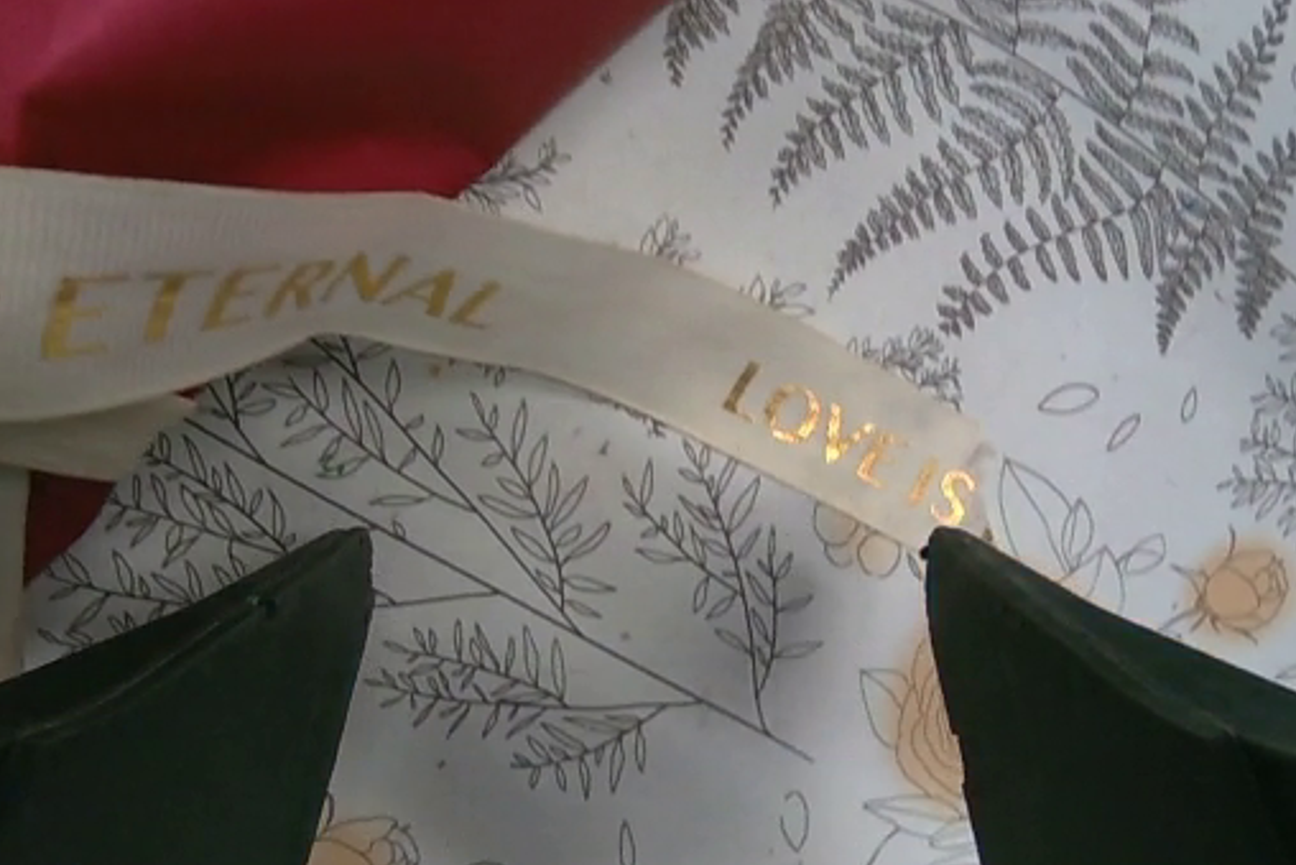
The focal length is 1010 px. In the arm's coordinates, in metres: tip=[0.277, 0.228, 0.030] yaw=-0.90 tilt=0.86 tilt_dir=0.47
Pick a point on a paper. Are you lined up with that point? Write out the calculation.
Paper: at (684, 641)
Where the gripper would land if lowered vertically: (624, 537)
Error right in the picture ≈ 0.011 m
Error up in the picture ≈ -0.019 m
Picture right, in the arm's axes = (cos(yaw), sin(yaw)) = (cos(-0.90), sin(-0.90)) = (0.622, -0.783)
Picture up, in the arm's axes = (-sin(yaw), cos(yaw)) = (0.783, 0.622)
Move = error right × picture right + error up × picture up = 0.011 × (0.622, -0.783) + (-0.019) × (0.783, 0.622) = (-0.008, -0.020) m
Target = tip + move = (0.277, 0.228) + (-0.008, -0.020) = (0.269, 0.208) m
Distance to move = √((-0.008)² + (-0.020)²) = 0.022 m
Lined up (within 0.02 m)? 0.022 ≥ 0.02, so no
